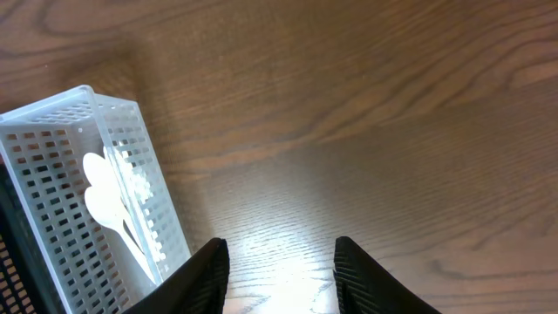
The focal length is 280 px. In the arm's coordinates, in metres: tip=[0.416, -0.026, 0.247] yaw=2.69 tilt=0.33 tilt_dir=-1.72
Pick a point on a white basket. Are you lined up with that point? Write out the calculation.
White basket: pixel (78, 121)
Going straight down, the gripper lands at: (298, 160)
Offset right in the image ≈ -0.283 m
Offset up in the image ≈ 0.046 m
Image right, in the arm's axes = (cos(yaw), sin(yaw)) = (cos(2.69), sin(2.69)) = (-0.900, 0.436)
Image up, in the arm's axes = (-sin(yaw), cos(yaw)) = (-0.436, -0.900)
Move = offset right × image right + offset up × image up = -0.283 × (-0.900, 0.436) + 0.046 × (-0.436, -0.900) = (0.235, -0.165) m
Target = tip + move = (0.416, -0.026) + (0.235, -0.165) = (0.651, -0.191) m
Distance to move = √(0.235² + (-0.165)²) = 0.287 m
Lined up (within 0.02 m)? 0.287 ≥ 0.02, so no
